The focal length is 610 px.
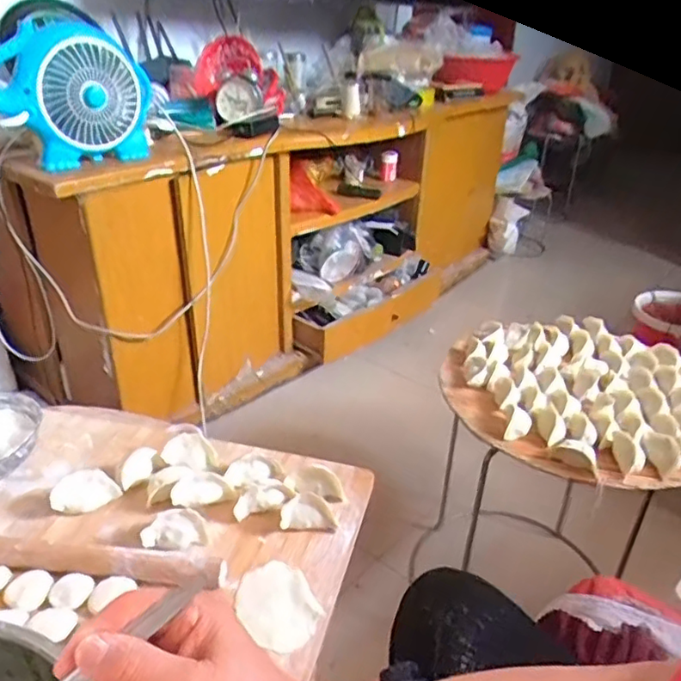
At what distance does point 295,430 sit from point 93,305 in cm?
57.4

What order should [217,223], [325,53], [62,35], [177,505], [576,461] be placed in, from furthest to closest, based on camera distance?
[325,53] > [217,223] > [62,35] > [576,461] > [177,505]

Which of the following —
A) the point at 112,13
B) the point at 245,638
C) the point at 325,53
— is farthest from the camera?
the point at 325,53

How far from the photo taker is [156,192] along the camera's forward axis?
1.238 metres

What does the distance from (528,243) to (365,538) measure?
195.0 centimetres

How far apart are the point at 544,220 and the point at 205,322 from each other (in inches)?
72.83

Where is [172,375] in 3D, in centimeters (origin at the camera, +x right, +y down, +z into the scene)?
(-39.0, 8.1, 139.7)

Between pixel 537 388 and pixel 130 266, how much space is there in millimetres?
844

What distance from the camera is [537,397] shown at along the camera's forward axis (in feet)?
2.921

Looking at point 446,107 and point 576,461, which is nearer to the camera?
point 576,461

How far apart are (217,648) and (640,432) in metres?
0.718

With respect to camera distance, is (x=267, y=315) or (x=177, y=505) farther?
(x=267, y=315)

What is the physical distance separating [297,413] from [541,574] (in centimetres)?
67.2

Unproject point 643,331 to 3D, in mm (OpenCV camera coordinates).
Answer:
(790, -23, 1604)

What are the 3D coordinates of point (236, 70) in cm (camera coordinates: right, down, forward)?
(-24.4, -62.9, 142.7)

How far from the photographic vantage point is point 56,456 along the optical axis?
0.697m

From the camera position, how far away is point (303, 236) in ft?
5.540

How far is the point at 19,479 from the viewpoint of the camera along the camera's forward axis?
67.1 cm

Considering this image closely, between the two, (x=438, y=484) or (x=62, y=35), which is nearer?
(x=62, y=35)

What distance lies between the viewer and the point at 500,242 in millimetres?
2493

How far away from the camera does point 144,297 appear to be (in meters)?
1.315

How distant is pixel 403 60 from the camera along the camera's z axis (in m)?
1.866

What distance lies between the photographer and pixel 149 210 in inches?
49.22
